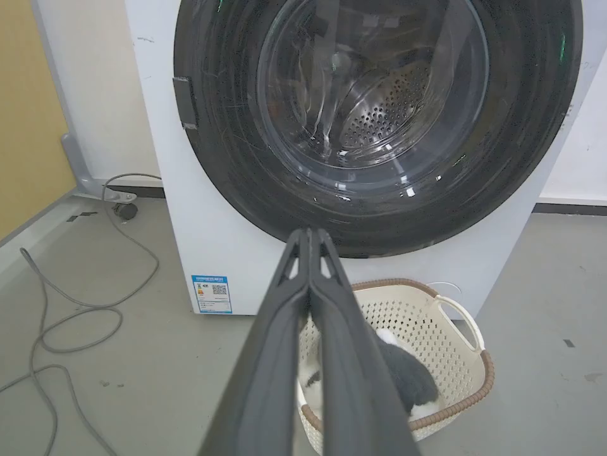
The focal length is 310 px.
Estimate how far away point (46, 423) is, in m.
0.50
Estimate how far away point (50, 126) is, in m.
0.88
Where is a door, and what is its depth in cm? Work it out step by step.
Position in the image: (229, 158)
Endpoints: (185, 129), (557, 129)
Size in the image = 557 - 185 = 372 px
Actual size ≈ 49.3 cm
Distance = focal length · actual size / size in the image = 310 · 49.3 / 372 = 41.1 cm
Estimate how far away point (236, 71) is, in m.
0.40
